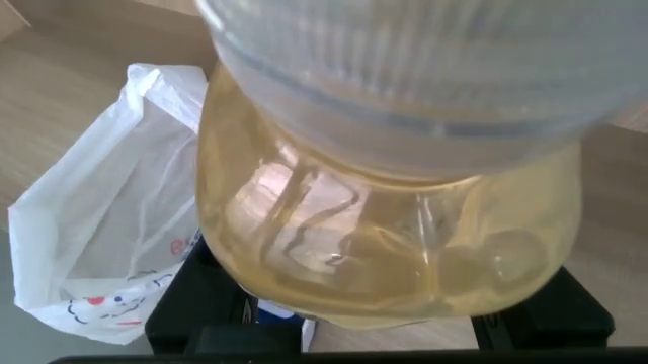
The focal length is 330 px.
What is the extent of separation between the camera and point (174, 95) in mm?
374

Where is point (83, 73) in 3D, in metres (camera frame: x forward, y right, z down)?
(0.627, -0.461, -0.206)

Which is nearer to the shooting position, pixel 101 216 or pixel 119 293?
pixel 119 293

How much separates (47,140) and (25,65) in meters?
0.240

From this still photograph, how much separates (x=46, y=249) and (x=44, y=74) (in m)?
0.467

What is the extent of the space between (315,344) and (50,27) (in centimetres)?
86.6

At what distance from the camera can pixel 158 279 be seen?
0.327 meters

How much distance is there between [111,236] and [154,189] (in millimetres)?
78

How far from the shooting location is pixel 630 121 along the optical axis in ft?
1.459

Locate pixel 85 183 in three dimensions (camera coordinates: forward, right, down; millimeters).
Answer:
(429, -313, 5)

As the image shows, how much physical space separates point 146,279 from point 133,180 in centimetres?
19.3

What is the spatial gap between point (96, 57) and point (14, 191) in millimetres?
305

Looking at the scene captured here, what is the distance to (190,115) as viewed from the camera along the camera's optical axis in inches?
15.03

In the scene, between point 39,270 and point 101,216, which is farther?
point 101,216

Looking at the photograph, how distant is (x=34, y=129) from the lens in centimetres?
56.0

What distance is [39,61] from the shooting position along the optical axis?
2.164 feet

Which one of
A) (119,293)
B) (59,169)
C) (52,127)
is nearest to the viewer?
(119,293)

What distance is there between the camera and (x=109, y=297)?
0.311 metres

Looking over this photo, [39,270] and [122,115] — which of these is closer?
[39,270]

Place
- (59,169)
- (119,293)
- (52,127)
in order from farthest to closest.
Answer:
(52,127)
(59,169)
(119,293)

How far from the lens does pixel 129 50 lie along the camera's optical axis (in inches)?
25.79

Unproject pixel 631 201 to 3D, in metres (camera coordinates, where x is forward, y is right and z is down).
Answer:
(0.417, 0.393, 0.028)

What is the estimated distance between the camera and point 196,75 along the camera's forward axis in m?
0.431
